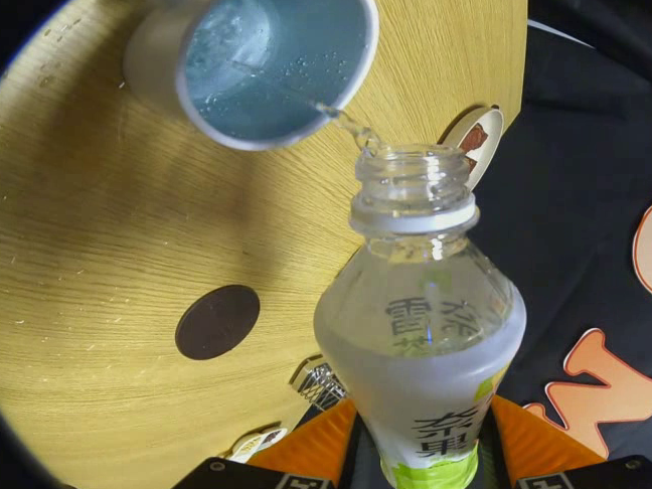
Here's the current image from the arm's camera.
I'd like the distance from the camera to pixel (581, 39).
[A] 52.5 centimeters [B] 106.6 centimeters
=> A
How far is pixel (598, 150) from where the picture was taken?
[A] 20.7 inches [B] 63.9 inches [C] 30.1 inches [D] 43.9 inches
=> A
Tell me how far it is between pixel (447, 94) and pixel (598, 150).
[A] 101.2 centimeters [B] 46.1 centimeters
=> B
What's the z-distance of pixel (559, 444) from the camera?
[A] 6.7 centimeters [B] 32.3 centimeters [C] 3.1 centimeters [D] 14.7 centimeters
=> A
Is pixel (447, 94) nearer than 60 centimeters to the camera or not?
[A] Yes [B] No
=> A
